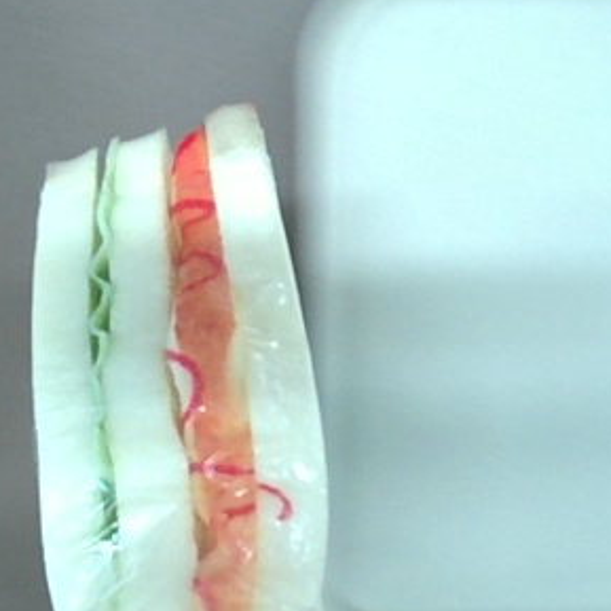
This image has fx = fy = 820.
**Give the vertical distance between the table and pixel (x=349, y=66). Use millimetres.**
0 millimeters

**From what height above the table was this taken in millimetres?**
298 millimeters

